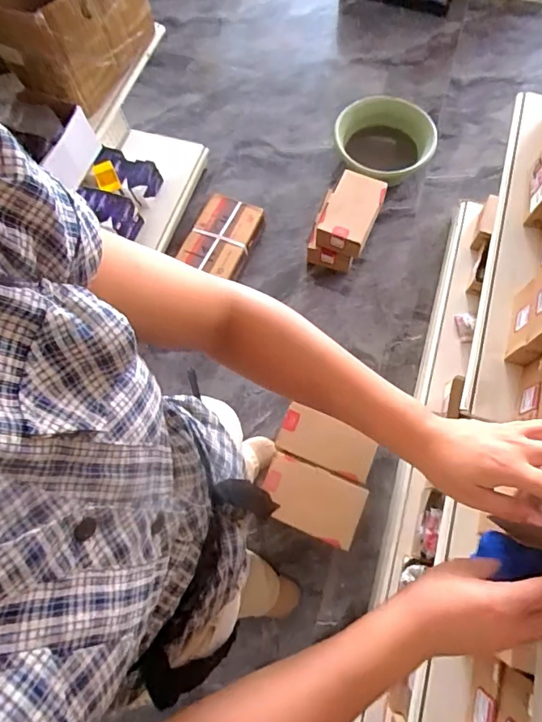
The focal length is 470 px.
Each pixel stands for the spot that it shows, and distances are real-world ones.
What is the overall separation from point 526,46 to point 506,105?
561 millimetres

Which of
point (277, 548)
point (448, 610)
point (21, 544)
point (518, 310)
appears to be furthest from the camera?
point (277, 548)

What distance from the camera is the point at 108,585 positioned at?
0.266 meters

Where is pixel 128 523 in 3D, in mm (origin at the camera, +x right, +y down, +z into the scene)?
(-81, 92, 278)

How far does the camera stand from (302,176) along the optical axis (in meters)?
1.837

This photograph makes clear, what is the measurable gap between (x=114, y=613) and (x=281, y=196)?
1694mm

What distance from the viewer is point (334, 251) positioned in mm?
1534

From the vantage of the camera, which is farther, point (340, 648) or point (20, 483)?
point (340, 648)

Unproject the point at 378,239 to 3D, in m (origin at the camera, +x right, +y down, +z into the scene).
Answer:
(0.409, -0.461, 1.706)

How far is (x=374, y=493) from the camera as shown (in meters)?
1.427

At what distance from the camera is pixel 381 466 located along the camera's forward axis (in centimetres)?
143.6

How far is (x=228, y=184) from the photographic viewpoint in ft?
5.876

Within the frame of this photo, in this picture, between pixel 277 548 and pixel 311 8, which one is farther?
pixel 311 8

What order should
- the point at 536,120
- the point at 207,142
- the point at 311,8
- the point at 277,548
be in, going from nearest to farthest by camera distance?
the point at 536,120 < the point at 277,548 < the point at 207,142 < the point at 311,8

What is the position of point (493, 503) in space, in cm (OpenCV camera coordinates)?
(18.0, 11.4, 37.3)

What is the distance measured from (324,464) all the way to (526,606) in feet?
2.994

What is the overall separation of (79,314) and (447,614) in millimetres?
342

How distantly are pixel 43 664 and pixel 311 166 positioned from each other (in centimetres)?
188.5

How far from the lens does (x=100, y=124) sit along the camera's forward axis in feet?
4.107

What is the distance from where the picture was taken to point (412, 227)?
1.698 meters

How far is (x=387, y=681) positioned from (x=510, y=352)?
695 millimetres

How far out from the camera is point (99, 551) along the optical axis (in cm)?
26.4

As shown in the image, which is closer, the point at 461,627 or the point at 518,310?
the point at 461,627
